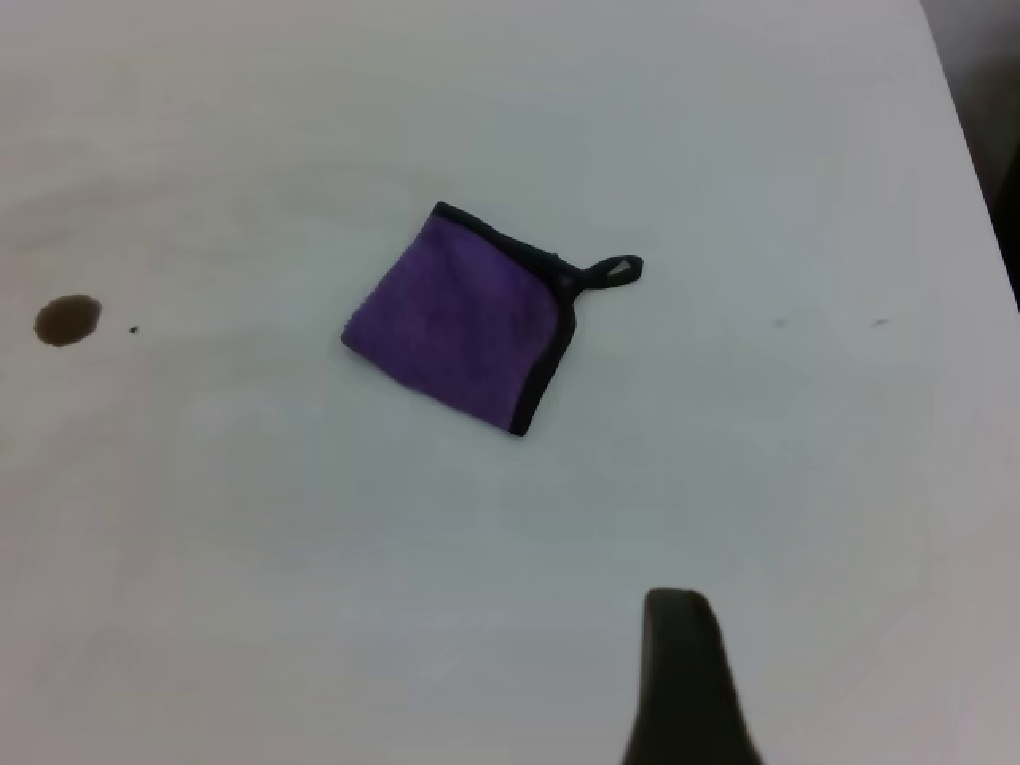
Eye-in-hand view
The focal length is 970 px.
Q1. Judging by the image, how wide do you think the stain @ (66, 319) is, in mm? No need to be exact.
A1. about 35 millimetres

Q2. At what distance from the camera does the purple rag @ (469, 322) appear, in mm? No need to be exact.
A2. about 551 millimetres

